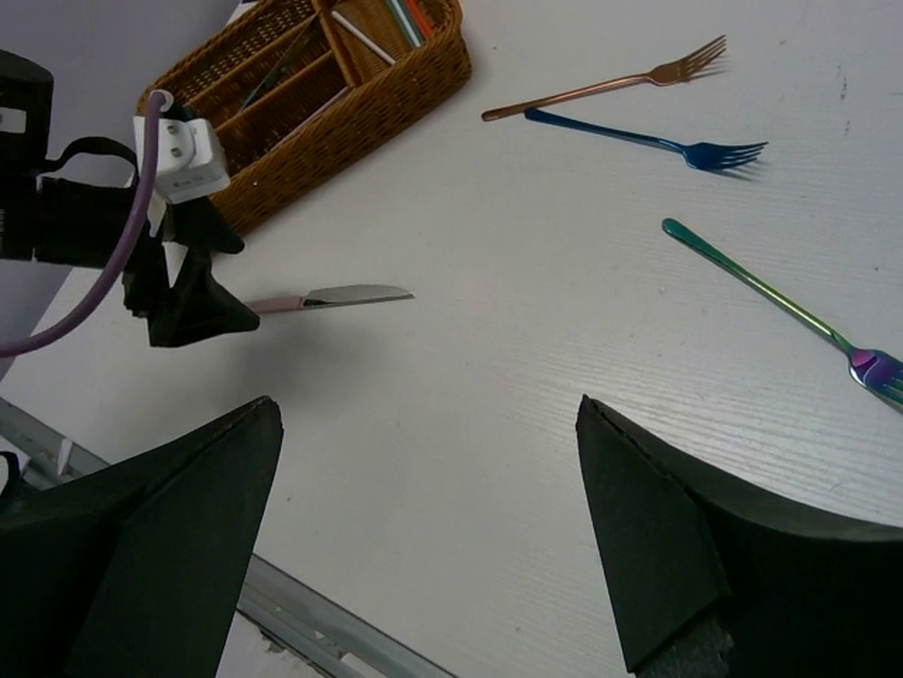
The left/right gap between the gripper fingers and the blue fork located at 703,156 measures 7.7in right.
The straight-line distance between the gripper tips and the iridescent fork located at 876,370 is 11.7in.
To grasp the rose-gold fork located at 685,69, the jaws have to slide right.
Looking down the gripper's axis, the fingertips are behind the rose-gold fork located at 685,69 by 15.2in.
